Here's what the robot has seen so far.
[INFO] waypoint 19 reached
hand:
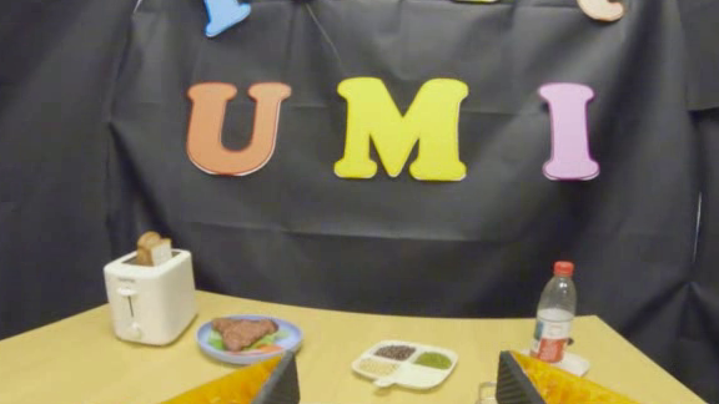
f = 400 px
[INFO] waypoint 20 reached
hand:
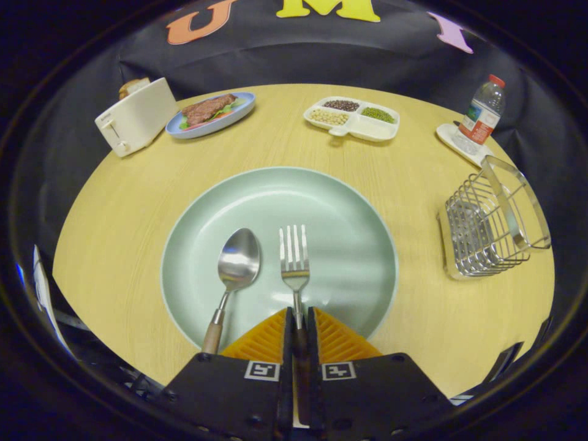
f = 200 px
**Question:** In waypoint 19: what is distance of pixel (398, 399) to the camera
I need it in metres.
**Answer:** 0.525 m

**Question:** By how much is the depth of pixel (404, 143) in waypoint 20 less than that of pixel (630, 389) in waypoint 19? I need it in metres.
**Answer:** 0.190 m

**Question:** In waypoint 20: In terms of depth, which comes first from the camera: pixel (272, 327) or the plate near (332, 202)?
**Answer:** pixel (272, 327)

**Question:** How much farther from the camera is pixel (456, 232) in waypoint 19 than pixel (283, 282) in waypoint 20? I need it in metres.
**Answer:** 0.864 m

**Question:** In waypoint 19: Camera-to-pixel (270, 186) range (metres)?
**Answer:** 1.084 m

